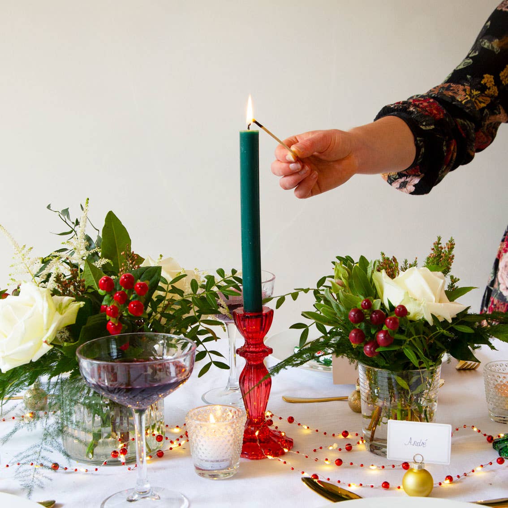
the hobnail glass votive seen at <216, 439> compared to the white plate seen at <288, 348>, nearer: the hobnail glass votive
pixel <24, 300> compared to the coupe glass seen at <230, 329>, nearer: pixel <24, 300>
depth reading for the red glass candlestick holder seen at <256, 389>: 1022 millimeters
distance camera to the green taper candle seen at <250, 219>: 979 millimeters
